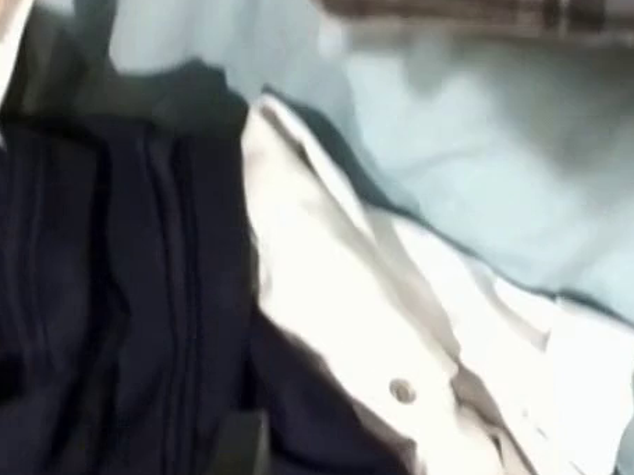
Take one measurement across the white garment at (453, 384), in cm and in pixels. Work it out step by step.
Physical size ≈ 6.9 cm
Edge pixels: (383, 438), (565, 300)
Apparent size = √((565 − 383)² + (438 − 300)²) = 228 px
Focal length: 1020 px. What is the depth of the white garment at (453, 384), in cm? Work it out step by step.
Depth = focal length × physical size ÷ apparent size = 1020 × 6.9 ÷ 228 = 30.9 cm
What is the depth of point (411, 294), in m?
0.310
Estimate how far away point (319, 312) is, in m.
0.309
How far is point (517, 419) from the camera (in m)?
0.317
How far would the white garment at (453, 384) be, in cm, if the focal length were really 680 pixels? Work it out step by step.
Depth = focal length × physical size ÷ apparent size = 680 × 6.9 ÷ 228 = 20.6 cm
